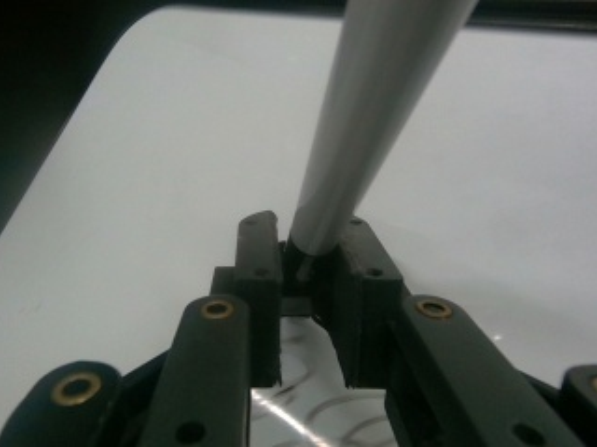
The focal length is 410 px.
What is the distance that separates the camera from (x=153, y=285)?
147 mm

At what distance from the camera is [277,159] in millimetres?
146

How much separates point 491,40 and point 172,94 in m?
0.129

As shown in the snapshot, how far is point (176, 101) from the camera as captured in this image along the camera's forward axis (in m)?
0.180

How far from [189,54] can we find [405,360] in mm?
172

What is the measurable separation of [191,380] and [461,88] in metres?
0.123

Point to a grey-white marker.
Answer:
(374, 112)

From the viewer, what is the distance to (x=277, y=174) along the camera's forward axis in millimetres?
144

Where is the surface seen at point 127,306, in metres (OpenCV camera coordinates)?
(-0.065, 0.031, 0.149)

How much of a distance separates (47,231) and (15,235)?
0.024 m

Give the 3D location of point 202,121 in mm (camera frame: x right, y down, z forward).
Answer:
(-41, -43, 169)

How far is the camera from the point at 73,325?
0.156 metres

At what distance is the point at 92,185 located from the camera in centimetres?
18.2

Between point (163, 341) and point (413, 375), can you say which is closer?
point (413, 375)

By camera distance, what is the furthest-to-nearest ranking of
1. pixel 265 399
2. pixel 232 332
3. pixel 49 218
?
pixel 49 218 → pixel 265 399 → pixel 232 332

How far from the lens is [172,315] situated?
13.9 centimetres

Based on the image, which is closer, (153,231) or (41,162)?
(153,231)

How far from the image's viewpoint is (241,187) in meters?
0.148
